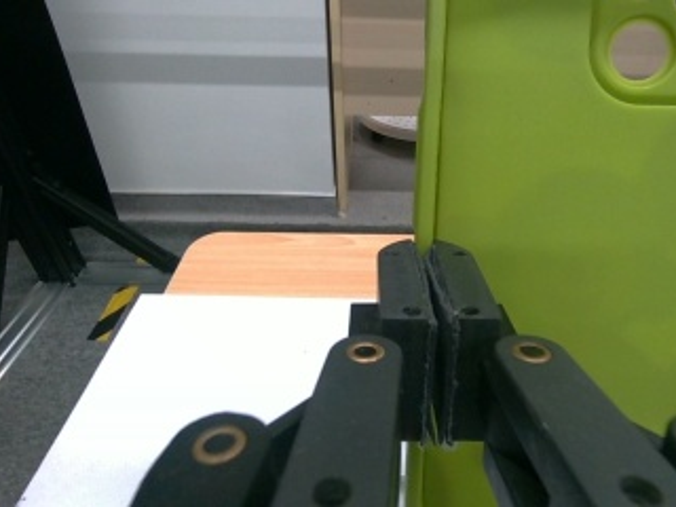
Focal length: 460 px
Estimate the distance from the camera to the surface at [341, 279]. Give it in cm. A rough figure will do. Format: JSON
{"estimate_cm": 33}
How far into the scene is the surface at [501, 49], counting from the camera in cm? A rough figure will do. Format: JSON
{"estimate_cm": 10}
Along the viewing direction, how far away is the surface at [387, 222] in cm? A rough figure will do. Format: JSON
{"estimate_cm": 142}
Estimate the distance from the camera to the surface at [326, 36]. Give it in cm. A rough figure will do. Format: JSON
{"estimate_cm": 114}
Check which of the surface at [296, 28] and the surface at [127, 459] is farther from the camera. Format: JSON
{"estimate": "surface at [296, 28]"}
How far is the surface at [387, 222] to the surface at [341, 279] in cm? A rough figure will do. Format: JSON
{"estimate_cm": 111}
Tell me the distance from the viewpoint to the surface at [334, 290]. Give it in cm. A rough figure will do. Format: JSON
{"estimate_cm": 32}
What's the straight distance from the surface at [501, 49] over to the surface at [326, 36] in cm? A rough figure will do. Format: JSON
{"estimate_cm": 115}
